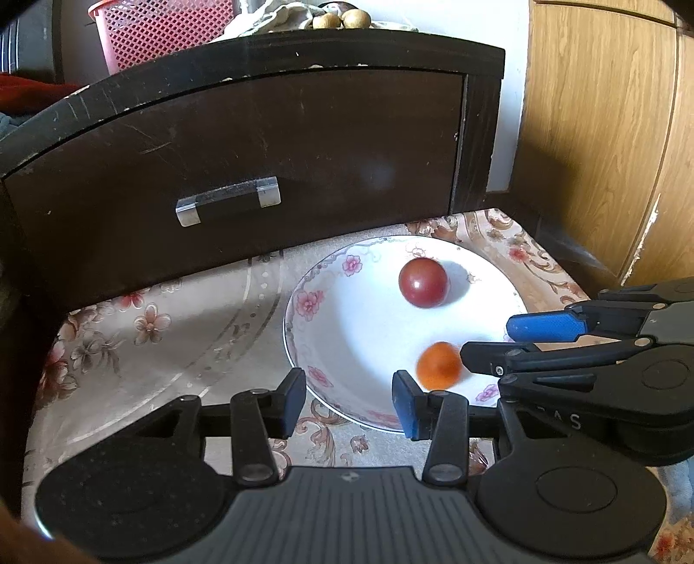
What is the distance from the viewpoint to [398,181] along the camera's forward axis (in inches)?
11.96

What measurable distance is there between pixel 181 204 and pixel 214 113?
8.1 cm

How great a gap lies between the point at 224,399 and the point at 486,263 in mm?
242

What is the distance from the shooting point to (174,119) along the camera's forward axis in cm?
20.0

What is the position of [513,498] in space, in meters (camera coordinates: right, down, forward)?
(0.032, 0.038, 0.048)

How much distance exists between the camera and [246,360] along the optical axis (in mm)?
248

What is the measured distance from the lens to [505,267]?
0.307 meters

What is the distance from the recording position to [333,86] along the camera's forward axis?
0.733 ft

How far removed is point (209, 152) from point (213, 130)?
0.064 feet

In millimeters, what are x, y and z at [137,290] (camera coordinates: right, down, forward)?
(-222, -11, 285)

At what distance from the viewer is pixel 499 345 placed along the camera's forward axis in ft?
0.504

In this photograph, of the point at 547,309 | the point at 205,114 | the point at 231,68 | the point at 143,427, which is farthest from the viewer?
the point at 547,309

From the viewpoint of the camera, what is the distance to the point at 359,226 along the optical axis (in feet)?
1.063

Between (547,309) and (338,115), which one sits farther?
(547,309)

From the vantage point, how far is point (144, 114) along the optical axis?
18.6cm

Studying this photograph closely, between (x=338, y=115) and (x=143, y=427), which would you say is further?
(x=338, y=115)

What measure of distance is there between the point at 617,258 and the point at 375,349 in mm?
654

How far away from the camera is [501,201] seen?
0.866 meters

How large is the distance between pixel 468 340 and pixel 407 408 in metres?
0.149

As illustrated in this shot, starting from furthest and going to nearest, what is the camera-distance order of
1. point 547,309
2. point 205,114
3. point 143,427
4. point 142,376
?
point 547,309, point 142,376, point 205,114, point 143,427

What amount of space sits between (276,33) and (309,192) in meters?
0.150

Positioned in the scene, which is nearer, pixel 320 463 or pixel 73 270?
pixel 320 463

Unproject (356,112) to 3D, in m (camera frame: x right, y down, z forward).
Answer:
(0.006, -0.161, 0.244)
